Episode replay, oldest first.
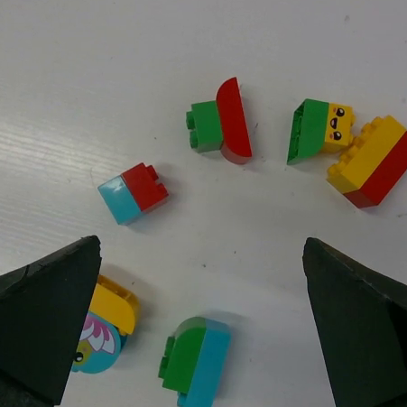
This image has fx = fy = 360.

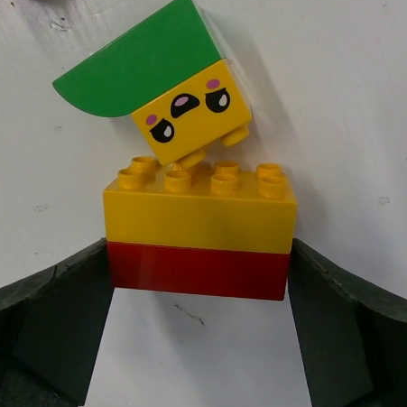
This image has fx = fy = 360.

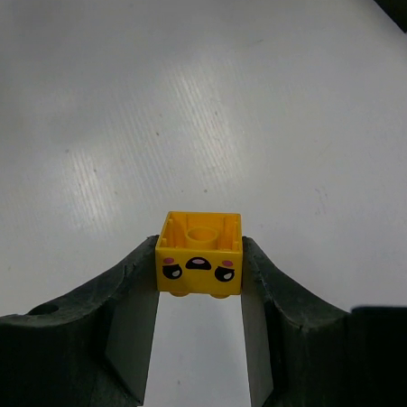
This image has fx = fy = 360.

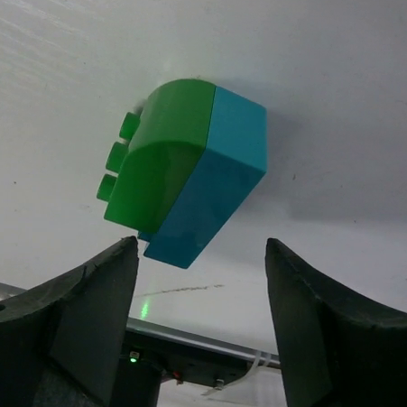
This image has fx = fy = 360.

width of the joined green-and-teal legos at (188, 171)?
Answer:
The true width of the joined green-and-teal legos at (188, 171) is 49mm.
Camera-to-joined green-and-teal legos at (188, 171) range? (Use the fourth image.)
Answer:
From the lens, the joined green-and-teal legos at (188, 171) is about 101mm away.
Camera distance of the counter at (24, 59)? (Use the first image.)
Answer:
The scene depth at the counter at (24, 59) is 291mm.
